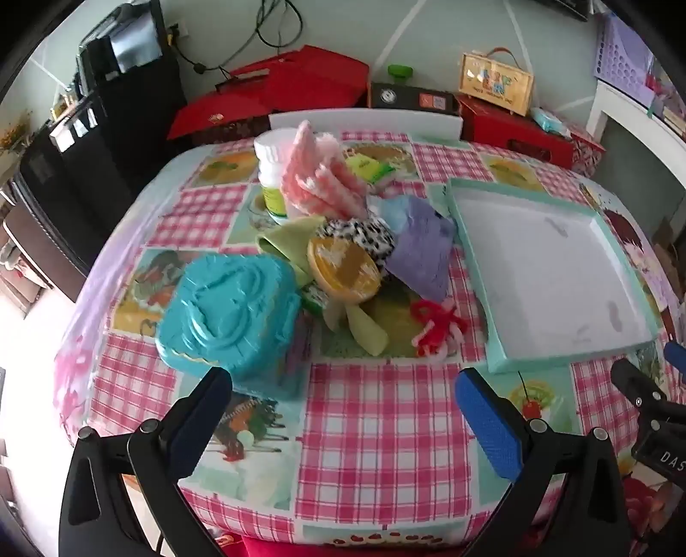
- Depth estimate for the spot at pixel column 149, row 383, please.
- 18.4 cm
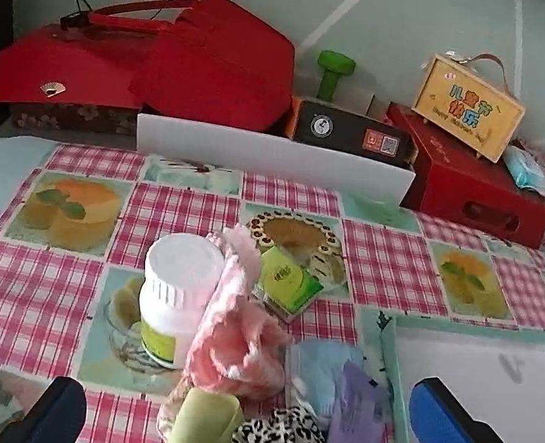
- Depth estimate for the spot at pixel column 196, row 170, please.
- 45.1 cm
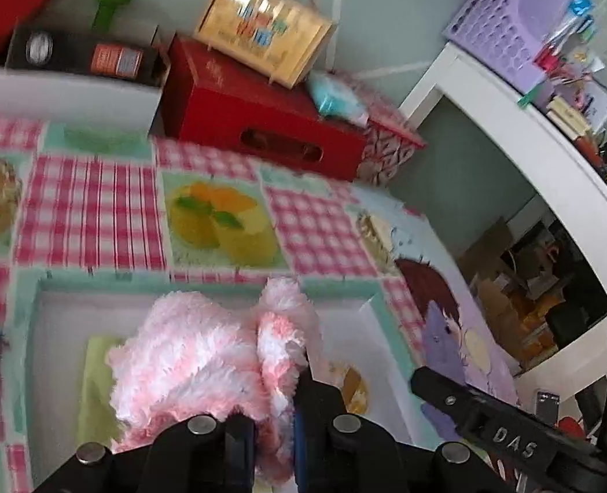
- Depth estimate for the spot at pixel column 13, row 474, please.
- 10.8 cm
